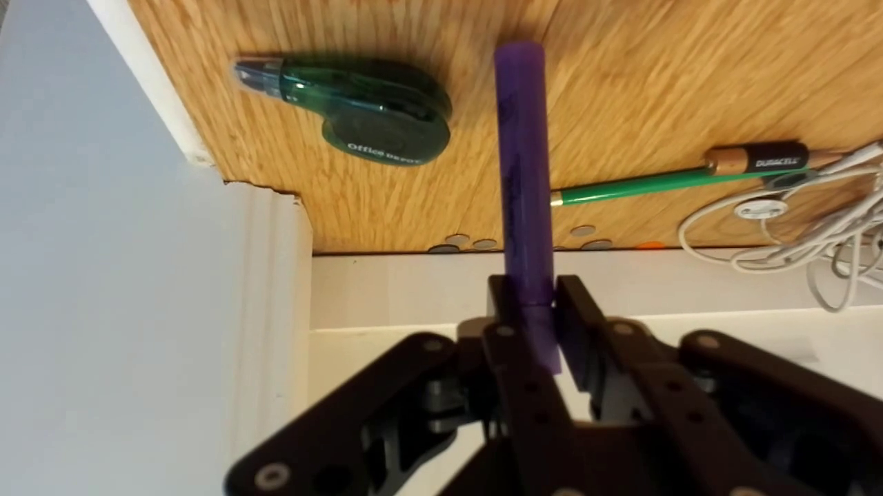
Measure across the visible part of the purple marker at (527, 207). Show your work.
Physical span ≈ 1.5 cm
Endpoints: (502, 209), (550, 207)
Apparent span = sqrt((550 - 502)^2 + (209 - 207)^2) = 48 px
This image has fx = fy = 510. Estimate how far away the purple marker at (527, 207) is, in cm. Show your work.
Distance from the camera = focal length * physical span / apparent span = 510 * 1.5 / 48 = 15.9 cm
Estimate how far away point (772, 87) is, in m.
0.220
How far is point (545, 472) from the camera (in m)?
0.073
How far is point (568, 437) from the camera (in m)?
0.082
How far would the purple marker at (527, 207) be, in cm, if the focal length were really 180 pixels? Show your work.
Distance from the camera = focal length * physical span / apparent span = 180 * 1.5 / 48 = 5.6 cm
